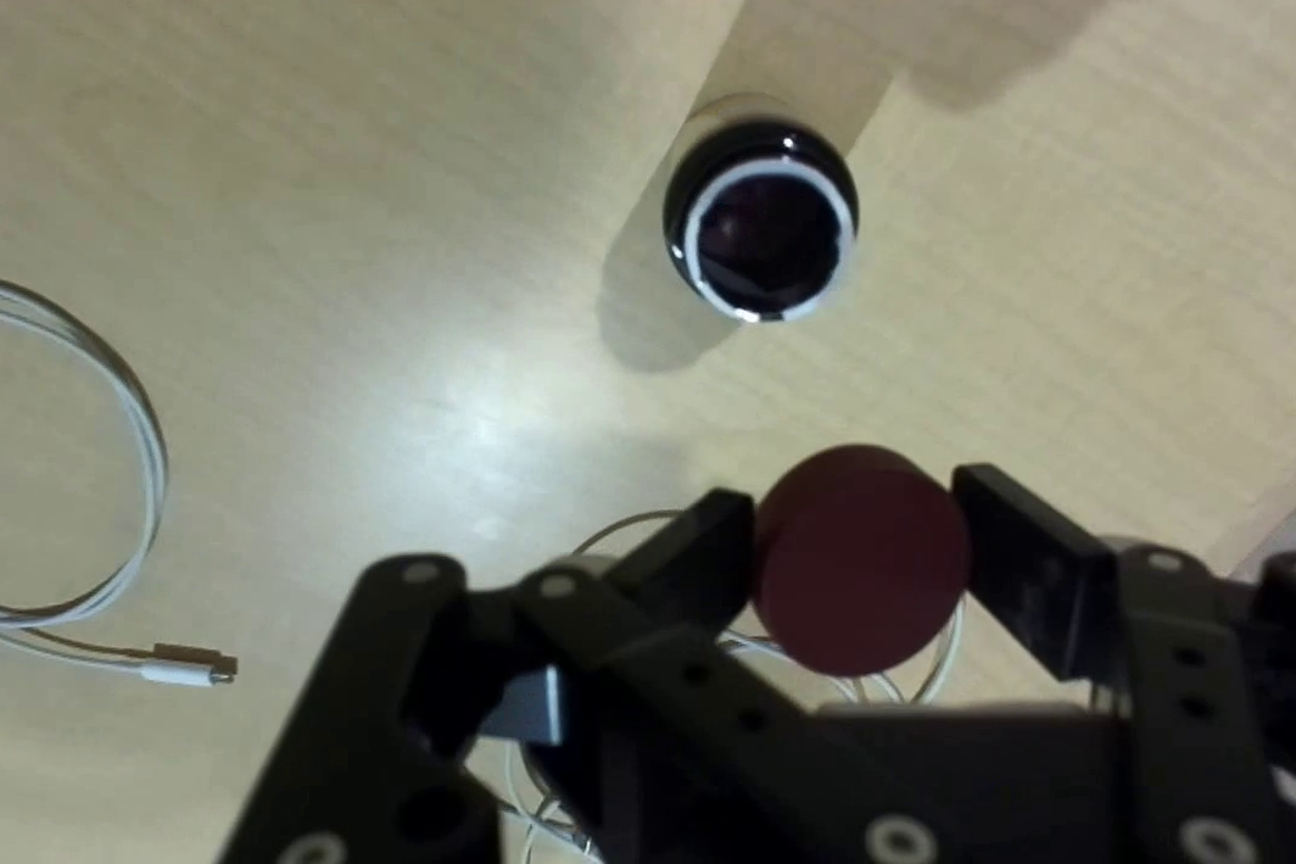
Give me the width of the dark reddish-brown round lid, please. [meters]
Just about 0.037m.

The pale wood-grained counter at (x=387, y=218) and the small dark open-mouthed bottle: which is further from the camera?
The pale wood-grained counter, I'd say.

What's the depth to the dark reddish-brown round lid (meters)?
Roughly 0.156m.

